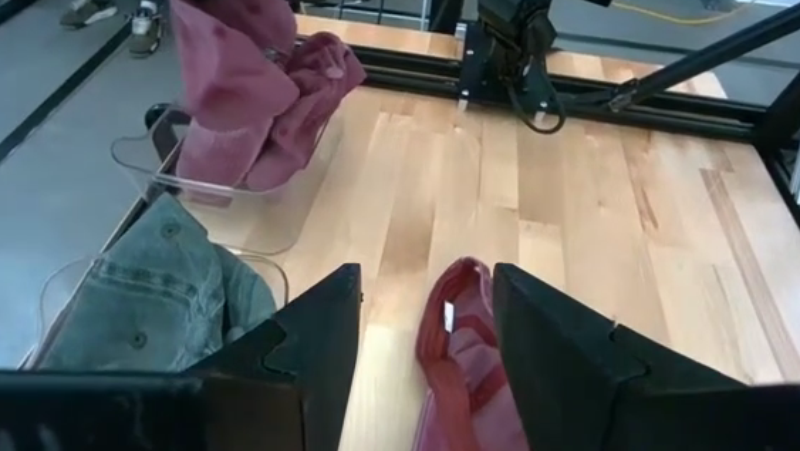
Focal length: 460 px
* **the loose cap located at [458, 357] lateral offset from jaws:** Right: 0.053 metres.
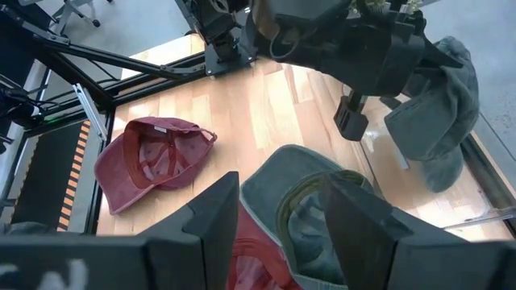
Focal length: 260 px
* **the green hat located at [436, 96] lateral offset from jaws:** Right: 0.181 metres.
